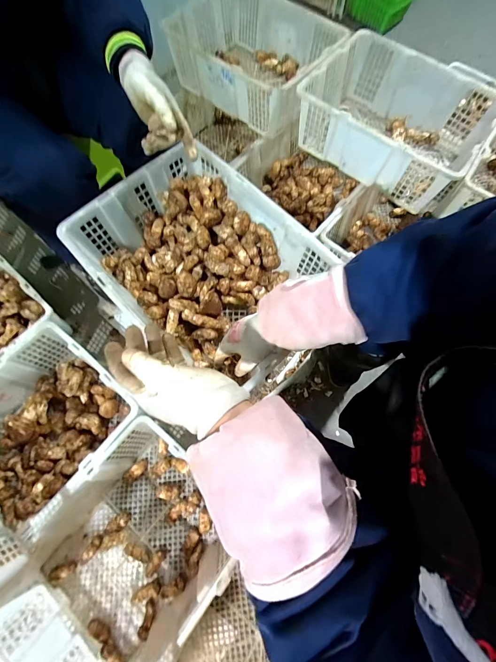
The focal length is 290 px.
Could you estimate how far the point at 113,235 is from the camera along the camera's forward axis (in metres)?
0.648

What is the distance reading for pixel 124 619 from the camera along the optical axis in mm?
677

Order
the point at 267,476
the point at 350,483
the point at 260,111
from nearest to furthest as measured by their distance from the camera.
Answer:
the point at 267,476, the point at 350,483, the point at 260,111

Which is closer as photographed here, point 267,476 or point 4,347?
point 267,476

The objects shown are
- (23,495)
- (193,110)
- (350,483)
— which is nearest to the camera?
(350,483)

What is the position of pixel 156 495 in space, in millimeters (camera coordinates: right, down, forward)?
(-241, 433, 768)

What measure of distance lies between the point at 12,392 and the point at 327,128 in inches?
44.72

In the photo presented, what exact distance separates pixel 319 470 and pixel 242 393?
3.94 inches

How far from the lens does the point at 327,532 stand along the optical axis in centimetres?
22.7

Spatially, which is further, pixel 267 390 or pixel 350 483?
pixel 267 390

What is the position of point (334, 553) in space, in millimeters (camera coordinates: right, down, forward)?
(66, 169, 222)

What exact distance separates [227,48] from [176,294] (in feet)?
3.867

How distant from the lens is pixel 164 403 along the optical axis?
282mm

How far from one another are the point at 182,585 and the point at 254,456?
69.5cm

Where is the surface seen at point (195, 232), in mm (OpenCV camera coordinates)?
(-111, -209, 619)

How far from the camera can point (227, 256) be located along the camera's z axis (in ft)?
2.101

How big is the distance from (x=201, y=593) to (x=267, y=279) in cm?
64.9

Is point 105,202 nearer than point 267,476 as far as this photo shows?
No

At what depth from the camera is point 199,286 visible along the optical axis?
0.648m

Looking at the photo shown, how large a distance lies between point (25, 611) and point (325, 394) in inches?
29.38

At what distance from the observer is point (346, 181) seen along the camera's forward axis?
1.056 m

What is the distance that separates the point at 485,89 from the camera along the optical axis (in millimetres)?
808

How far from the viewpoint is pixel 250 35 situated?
108.2 centimetres
